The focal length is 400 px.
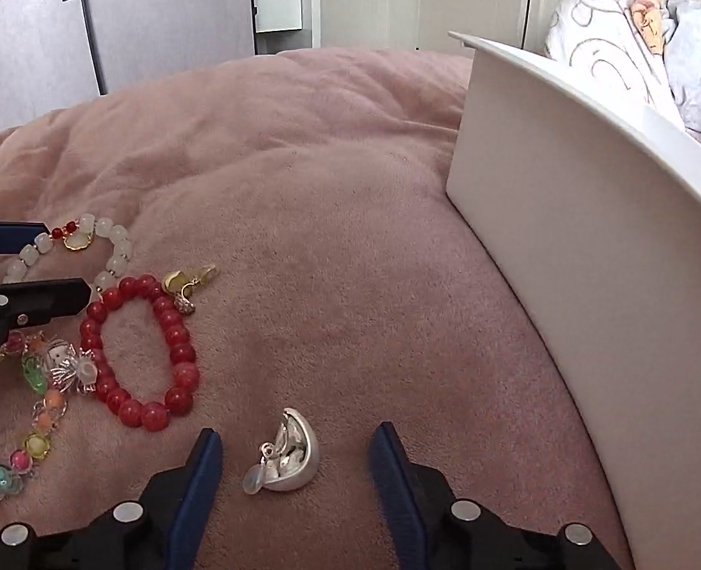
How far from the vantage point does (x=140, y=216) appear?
7.61 inches

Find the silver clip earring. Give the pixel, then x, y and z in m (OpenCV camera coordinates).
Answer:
(289, 462), at (-0.017, 0.052, 0.108)

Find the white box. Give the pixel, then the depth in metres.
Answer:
[620, 265], 0.111 metres

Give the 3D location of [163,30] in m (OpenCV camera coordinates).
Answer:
(-0.617, -0.944, 1.090)

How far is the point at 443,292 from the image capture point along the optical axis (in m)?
0.167

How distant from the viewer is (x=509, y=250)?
17.9cm

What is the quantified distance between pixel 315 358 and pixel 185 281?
0.223 feet

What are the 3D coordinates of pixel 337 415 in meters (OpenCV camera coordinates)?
(-0.004, 0.042, 0.123)

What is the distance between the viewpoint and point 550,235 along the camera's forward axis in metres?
0.148

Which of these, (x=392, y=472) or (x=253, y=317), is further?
(x=253, y=317)

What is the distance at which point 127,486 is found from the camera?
98 millimetres

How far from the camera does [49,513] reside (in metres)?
0.084

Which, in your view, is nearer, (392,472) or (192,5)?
(392,472)

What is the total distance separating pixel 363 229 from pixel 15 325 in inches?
6.36

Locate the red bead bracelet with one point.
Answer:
(141, 352)

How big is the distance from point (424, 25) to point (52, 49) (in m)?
1.934

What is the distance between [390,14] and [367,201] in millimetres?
2384

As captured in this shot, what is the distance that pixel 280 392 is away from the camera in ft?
0.417

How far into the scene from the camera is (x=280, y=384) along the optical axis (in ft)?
0.424

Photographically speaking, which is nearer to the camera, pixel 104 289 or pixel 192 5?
pixel 104 289

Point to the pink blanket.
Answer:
[331, 176]
